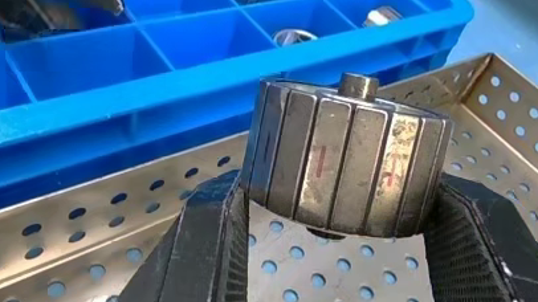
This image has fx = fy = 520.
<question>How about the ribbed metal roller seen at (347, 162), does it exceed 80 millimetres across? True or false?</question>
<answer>False.</answer>
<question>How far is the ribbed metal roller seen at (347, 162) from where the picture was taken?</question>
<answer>83 millimetres.</answer>
